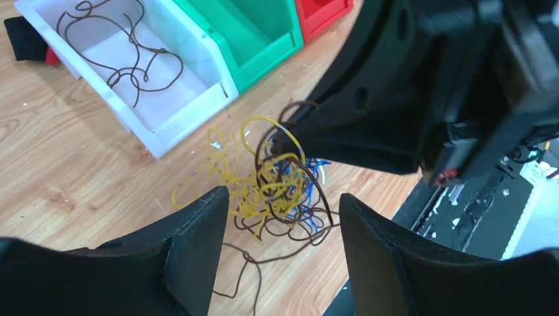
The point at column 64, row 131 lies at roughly 12.1 inches from the camera.
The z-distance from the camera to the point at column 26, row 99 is 12.2 inches.
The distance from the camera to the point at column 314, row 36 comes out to 17.1 inches.
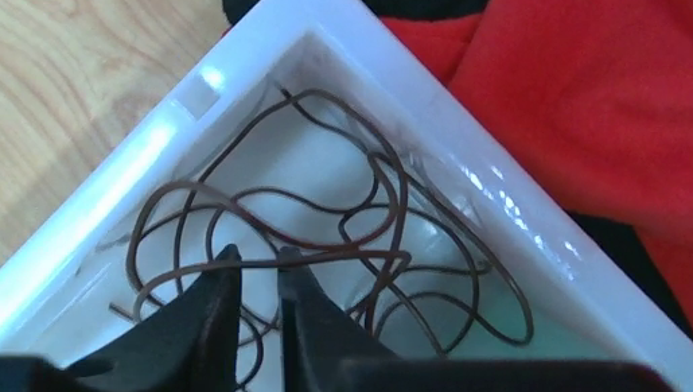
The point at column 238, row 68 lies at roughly 4.3 inches from the camera.
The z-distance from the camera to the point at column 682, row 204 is 6.0 inches.
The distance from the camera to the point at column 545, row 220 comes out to 4.7 inches.
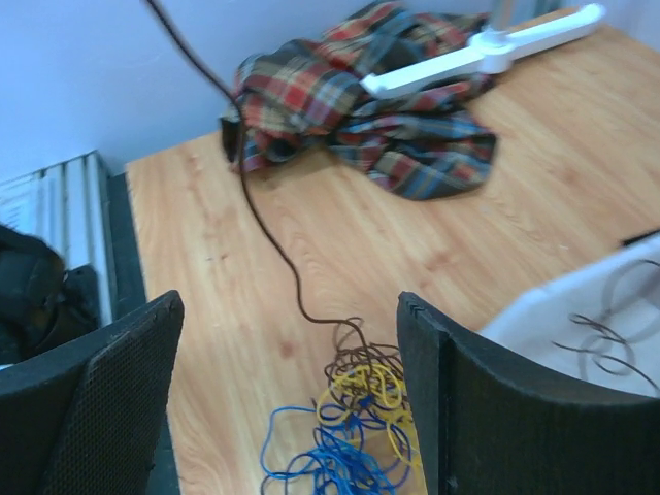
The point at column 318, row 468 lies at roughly 13.3 inches from the camera.
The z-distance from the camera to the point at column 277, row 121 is 18.7 inches.
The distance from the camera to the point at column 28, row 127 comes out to 21.6 inches.
